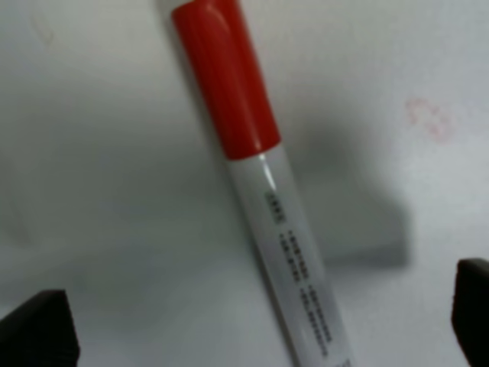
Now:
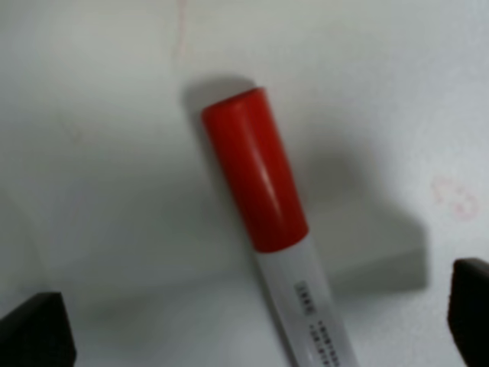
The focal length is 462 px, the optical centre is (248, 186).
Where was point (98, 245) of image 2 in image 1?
[71, 154]
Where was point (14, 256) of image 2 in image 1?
out of view
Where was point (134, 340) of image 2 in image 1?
[106, 254]
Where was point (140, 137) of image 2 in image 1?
[113, 41]
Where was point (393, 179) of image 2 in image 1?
[367, 96]
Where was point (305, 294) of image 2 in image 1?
[276, 203]
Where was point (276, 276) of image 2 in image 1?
[246, 184]
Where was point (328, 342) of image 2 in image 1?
[295, 253]
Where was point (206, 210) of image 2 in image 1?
[180, 122]
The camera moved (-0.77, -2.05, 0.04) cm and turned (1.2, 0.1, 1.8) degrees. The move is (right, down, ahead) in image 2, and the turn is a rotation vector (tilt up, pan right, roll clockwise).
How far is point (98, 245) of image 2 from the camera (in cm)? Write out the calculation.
Match in image 1: (71, 154)
Lens distortion: small
Corrected for the turn = (71, 154) rotated by (-1.2, -0.1, -1.8) degrees = (70, 169)
Disparity in y = 169 - 245 = -76 px
Pixels from centre = 169 - 186 = -17 px
Depth = (focal length × move down - pixels from centre × move ahead) / disparity = (462 × (-2.05) - (-17) × 0.04) / (-76) = (-947.1 - (-0.68)) / (-76) = -946.42 / (-76) = 12.5 cm
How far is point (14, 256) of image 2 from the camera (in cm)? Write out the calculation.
Match in image 1: out of view, so can't triangulate
Depth ≈ 12.5 cm
